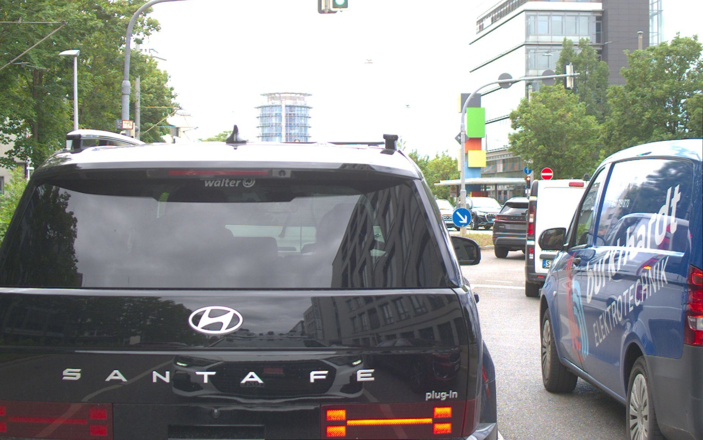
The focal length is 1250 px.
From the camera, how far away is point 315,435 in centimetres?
377

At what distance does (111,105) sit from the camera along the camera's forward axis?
59.6 metres

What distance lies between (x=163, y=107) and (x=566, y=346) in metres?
69.9

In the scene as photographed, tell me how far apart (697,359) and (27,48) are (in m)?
38.2

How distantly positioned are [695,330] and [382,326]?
2561mm

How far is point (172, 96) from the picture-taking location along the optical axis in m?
79.0

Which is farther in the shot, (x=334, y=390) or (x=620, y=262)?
(x=620, y=262)

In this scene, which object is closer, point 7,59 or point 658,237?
point 658,237

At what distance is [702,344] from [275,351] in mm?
2748

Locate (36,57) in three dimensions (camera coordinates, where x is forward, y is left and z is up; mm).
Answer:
(41640, 10367, 5222)

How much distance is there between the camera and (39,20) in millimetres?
41235

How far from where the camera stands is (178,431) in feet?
12.4

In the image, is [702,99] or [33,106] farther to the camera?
[702,99]

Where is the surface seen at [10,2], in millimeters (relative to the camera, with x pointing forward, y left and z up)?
(40835, 11015, 6874)

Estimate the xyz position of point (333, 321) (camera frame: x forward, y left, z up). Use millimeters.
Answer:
(3829, 49, -319)

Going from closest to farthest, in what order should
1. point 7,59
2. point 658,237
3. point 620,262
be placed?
point 658,237 → point 620,262 → point 7,59

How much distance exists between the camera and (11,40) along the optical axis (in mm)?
41874

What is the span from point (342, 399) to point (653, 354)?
3070 mm

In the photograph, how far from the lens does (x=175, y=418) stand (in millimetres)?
3812

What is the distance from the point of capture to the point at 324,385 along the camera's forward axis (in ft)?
12.5

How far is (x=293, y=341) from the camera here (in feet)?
12.5

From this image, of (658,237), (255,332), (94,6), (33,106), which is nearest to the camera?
(255,332)

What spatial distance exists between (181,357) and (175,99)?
75.7m
